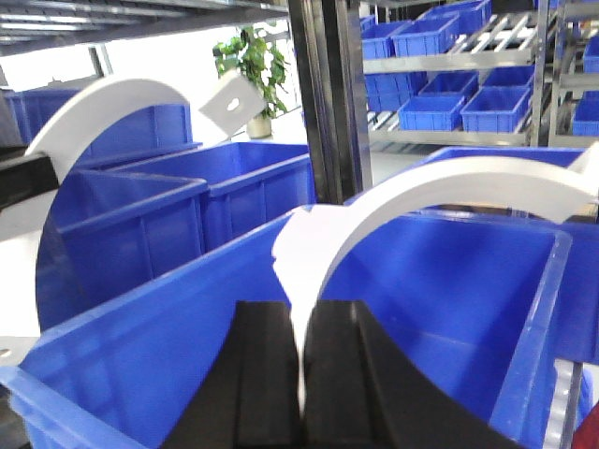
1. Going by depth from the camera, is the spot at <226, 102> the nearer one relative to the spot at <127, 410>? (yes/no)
Yes.
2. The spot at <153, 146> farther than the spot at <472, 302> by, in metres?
0.677 m.
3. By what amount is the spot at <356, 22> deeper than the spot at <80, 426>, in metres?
0.602 m.
